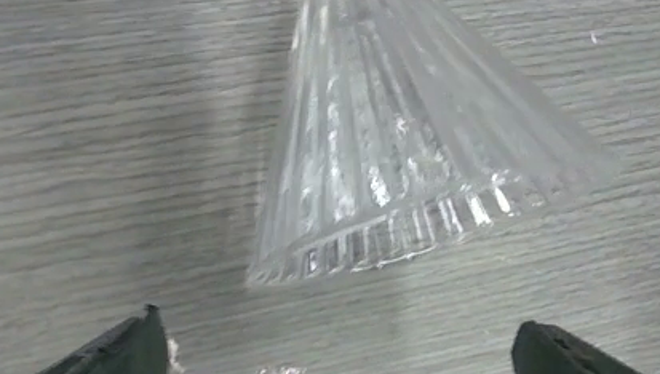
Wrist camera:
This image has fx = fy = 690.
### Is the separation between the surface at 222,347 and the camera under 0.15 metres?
no

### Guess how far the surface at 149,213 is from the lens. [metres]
Its depth is about 0.201 metres.

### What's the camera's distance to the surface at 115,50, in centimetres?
Close to 19.5 centimetres.

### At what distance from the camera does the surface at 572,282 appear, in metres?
About 0.234 metres.

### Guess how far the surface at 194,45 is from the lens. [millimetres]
It's roughly 200 millimetres from the lens.

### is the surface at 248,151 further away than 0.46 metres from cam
no

